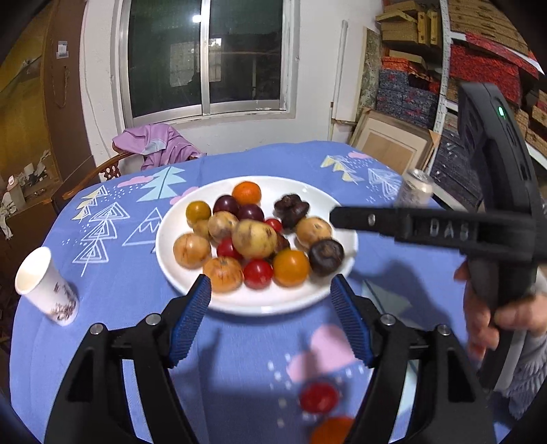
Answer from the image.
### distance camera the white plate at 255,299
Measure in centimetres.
Approximately 20.5 centimetres.

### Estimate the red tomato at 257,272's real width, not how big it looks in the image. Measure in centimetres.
Looks like 3.0 centimetres.

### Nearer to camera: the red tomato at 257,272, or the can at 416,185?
Should be the red tomato.

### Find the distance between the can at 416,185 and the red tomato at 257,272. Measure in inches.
approx 11.6 inches

